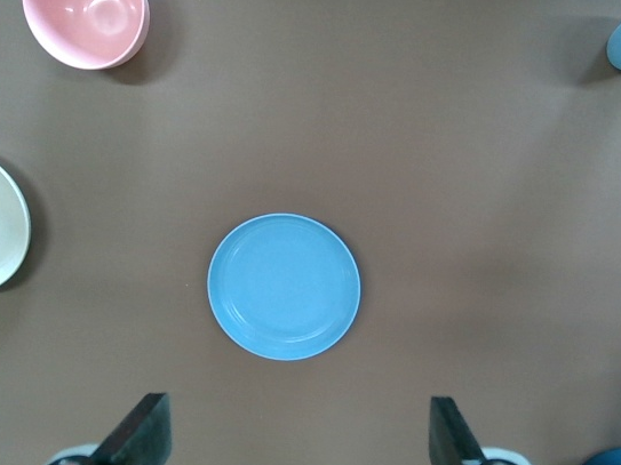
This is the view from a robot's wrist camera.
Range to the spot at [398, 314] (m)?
0.589m

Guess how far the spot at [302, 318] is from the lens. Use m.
0.595m

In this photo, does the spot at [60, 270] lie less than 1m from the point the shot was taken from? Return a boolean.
true

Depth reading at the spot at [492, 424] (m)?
0.602m

